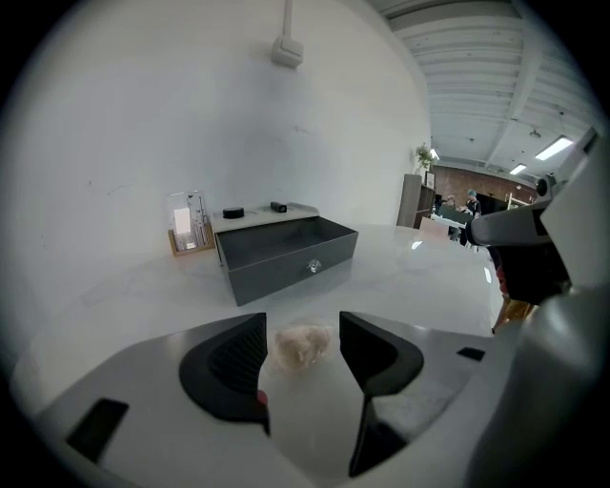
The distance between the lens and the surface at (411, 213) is 91 centimeters.
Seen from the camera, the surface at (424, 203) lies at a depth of 102 centimeters.
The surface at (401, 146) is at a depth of 74 centimeters.
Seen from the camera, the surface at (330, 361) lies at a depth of 11 centimeters.
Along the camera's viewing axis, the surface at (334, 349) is 12 centimeters out.
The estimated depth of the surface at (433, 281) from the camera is 22 centimeters.
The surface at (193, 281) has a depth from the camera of 21 centimeters.
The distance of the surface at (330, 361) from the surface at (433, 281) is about 25 centimeters.
